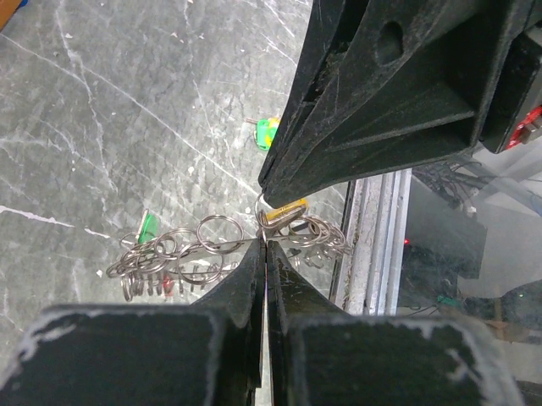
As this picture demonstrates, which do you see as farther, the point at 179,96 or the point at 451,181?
the point at 451,181

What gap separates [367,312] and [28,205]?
0.449 meters

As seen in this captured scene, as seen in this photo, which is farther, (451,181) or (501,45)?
(451,181)

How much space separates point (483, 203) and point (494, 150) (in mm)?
530

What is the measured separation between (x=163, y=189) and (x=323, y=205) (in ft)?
0.727

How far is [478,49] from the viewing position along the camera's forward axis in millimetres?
85

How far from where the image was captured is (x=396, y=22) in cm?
7.3

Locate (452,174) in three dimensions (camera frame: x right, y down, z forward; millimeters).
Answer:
(312, -52, 563)

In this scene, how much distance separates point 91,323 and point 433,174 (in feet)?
1.949

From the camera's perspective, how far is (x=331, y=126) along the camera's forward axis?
99 millimetres

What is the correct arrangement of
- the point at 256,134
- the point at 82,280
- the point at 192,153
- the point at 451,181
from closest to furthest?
the point at 82,280 < the point at 192,153 < the point at 256,134 < the point at 451,181

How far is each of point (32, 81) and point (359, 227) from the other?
1.613 ft

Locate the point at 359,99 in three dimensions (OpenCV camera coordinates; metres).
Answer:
(0.024, -0.028, 0.088)

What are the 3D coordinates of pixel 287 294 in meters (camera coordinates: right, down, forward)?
(0.004, 0.023, 0.084)

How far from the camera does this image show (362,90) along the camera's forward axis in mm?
86

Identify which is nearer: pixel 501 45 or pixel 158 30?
pixel 501 45

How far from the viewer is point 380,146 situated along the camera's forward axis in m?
0.126

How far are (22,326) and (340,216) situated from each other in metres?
0.407

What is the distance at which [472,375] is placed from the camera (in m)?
0.031

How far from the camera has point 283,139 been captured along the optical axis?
120mm

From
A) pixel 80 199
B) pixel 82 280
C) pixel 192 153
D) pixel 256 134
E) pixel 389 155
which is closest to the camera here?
pixel 389 155

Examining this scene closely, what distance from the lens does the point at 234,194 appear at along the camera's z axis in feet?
1.487

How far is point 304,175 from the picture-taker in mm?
125
